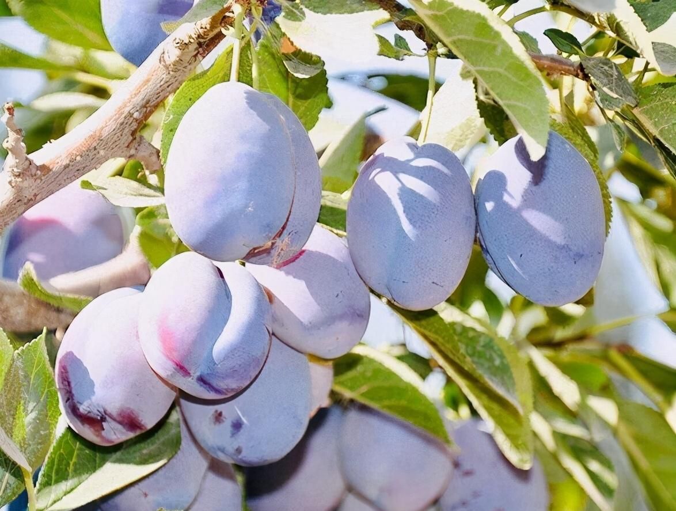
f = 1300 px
breadth of the plum stem at [429, 97] (cm) = 0.2
the plum at [242, 177] width estimate (cm) = 4.0
the plum stem at [429, 97] length estimate (cm) = 2.7
depth to the green leaf at [481, 374] (cm) = 41.3
